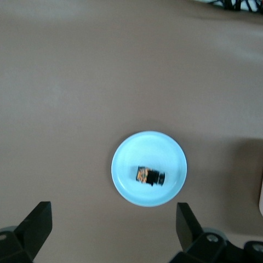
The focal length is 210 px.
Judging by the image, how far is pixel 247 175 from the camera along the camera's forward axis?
0.56 meters

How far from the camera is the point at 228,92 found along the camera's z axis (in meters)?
0.54

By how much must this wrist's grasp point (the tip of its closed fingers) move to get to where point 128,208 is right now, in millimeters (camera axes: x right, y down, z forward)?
(4, 135, 379)

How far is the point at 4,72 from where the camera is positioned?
1.655ft

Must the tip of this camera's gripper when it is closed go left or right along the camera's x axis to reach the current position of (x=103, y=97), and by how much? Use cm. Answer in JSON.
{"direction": "left", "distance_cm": 5.5}

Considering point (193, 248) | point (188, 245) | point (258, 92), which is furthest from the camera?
point (258, 92)

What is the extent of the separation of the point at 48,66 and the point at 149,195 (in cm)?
40.4

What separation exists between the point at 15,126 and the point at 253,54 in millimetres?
621

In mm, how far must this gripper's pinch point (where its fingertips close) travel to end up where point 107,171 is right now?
375

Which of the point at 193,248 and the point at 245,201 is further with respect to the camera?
the point at 245,201

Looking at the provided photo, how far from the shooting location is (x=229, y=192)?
21.86 inches

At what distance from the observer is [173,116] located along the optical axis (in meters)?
0.54

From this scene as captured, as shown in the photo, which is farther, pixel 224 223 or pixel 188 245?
pixel 224 223

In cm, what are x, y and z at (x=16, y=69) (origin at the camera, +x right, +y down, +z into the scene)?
(-27.8, -14.9, 50.6)

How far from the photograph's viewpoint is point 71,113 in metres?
0.52

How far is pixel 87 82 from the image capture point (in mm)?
518

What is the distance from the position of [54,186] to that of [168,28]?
1.587ft

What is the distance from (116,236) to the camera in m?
0.54

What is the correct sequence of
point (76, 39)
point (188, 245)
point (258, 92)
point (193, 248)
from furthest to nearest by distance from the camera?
1. point (258, 92)
2. point (76, 39)
3. point (188, 245)
4. point (193, 248)

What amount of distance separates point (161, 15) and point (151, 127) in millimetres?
274

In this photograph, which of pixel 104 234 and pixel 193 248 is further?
pixel 104 234

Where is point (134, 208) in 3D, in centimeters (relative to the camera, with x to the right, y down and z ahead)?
(0.7, 19.8, 54.3)

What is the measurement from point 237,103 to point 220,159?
0.492 ft

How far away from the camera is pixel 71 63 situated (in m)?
0.51

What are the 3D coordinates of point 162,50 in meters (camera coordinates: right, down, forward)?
(0.076, -0.199, 0.525)

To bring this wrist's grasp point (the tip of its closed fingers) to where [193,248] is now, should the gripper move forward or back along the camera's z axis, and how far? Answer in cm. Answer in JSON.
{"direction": "back", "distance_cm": 6.8}

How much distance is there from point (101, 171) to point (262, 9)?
570 mm
